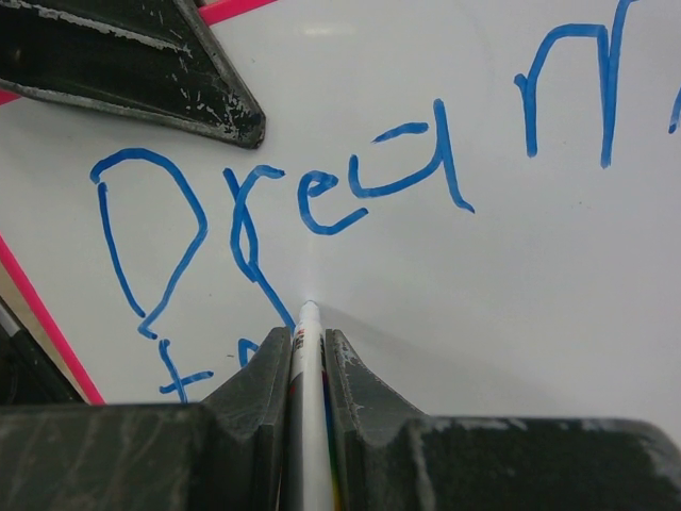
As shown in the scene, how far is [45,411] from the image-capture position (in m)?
0.034

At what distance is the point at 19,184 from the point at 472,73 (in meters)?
0.165

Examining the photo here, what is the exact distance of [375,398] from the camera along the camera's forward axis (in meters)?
0.088

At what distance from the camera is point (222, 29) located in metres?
0.147

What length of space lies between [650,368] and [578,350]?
3.3cm

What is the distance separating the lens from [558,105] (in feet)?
0.532

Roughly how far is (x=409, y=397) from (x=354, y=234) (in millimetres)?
78

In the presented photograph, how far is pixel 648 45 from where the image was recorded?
156mm

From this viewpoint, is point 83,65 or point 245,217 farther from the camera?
point 245,217

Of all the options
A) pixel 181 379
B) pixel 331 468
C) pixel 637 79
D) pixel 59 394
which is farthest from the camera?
pixel 59 394

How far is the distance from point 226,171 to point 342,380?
0.097m

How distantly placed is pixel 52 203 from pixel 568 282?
19.9cm

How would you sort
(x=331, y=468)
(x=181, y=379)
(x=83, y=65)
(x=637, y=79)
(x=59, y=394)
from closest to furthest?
(x=331, y=468), (x=83, y=65), (x=637, y=79), (x=181, y=379), (x=59, y=394)

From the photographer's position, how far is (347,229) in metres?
0.175

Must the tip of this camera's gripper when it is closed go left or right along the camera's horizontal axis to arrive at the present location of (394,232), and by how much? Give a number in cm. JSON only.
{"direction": "right", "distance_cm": 3.0}

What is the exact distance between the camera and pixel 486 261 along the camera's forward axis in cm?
18.1

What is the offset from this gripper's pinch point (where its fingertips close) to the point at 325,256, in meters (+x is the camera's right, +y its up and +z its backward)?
(0.004, 0.028, -0.031)

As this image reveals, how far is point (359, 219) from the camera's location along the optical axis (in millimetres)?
173

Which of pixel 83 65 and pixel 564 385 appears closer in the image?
pixel 83 65

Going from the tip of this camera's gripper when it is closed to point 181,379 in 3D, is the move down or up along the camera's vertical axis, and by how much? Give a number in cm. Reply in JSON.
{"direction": "down", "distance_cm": 2.6}

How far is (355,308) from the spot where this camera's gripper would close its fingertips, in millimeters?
42

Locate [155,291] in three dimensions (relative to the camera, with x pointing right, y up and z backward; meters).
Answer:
(-0.074, -0.014, -0.180)

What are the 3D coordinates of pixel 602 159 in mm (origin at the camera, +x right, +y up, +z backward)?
(93, 34, -169)

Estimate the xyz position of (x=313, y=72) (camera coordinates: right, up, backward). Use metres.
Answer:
(-0.009, 0.061, -0.154)

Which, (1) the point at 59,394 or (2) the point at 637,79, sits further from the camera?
(1) the point at 59,394

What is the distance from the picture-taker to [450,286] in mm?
184

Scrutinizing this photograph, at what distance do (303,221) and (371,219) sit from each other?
0.025m
